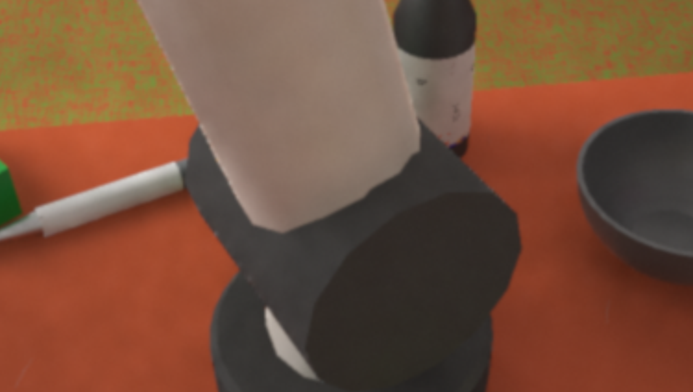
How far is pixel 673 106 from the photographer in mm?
716

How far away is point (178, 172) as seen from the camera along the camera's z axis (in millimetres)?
653

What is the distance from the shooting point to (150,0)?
0.354 m

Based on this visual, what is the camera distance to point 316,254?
420 millimetres

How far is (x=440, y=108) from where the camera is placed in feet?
2.108

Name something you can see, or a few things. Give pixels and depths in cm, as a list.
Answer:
- bowl [688,195]: 63.8 cm
- marker [93,204]: 63.6 cm
